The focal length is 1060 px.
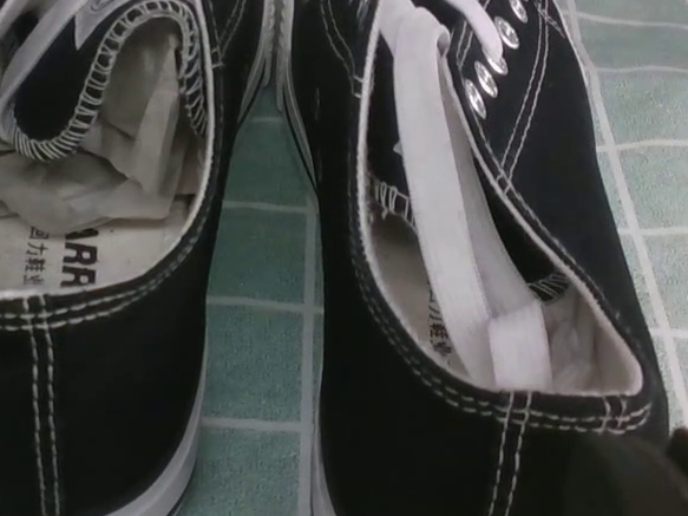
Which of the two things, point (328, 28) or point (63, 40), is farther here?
point (328, 28)

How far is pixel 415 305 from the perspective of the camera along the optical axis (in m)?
0.236

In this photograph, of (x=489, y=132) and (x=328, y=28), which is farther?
(x=328, y=28)

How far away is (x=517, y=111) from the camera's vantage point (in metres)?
0.263

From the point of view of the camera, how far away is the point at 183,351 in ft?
0.703

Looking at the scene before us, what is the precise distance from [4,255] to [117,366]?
0.083 metres

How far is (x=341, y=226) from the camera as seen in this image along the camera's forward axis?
0.739 feet

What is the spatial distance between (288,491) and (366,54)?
10.3 centimetres

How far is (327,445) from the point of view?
0.724 ft

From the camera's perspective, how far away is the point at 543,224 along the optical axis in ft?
0.779

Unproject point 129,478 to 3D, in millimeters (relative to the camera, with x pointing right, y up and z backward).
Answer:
(-42, -44, -208)

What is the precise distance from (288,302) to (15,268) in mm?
75

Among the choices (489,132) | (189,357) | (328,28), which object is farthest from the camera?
(328,28)

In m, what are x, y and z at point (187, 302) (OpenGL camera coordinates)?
(-0.031, -0.009, -0.209)

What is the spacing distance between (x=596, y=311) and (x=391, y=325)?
0.156 feet

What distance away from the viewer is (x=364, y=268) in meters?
0.204

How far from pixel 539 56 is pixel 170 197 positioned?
10.8cm

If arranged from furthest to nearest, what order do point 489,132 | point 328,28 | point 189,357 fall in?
point 328,28, point 489,132, point 189,357

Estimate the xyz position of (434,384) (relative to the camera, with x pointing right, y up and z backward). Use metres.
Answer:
(0.015, -0.021, -0.178)

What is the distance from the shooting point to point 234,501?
24.5cm

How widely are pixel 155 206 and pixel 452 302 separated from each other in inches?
3.06

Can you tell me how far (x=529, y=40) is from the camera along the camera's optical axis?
295 millimetres
